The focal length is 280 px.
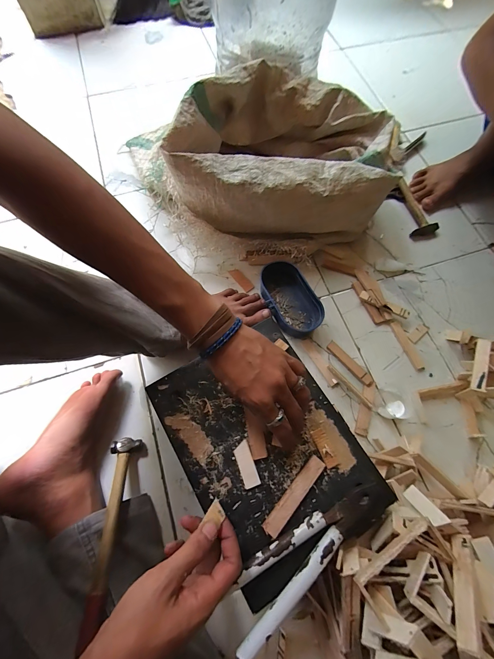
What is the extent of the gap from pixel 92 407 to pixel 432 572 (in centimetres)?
48.7

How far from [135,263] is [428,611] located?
43.8 cm

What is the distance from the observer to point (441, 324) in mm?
561

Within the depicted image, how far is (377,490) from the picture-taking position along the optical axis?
331mm

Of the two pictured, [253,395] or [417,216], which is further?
[417,216]

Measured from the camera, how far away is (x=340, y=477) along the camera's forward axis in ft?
1.122

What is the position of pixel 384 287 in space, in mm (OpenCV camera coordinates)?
(289, -88, 592)

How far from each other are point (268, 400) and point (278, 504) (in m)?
0.140

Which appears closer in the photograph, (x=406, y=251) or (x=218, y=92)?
(x=218, y=92)

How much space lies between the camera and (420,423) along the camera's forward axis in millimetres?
483

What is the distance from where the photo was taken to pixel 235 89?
462 millimetres

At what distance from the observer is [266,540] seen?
314 mm

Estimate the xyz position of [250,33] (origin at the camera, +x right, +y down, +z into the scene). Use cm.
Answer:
(0.6, -54.1, 51.4)

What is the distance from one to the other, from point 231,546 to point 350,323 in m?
0.425

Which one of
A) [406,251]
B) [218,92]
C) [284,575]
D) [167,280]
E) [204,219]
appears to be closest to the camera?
[167,280]

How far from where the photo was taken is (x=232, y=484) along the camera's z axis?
339 millimetres

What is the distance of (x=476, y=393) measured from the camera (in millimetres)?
464

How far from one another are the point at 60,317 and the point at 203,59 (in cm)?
120.4

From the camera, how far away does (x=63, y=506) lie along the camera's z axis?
402 mm

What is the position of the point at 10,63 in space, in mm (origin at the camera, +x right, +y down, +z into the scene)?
(-800, -901, 953)

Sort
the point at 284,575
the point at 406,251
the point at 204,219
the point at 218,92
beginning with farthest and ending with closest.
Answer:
the point at 406,251 > the point at 204,219 > the point at 218,92 > the point at 284,575

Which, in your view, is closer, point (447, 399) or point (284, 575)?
point (284, 575)

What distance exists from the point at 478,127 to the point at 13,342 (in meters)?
1.070
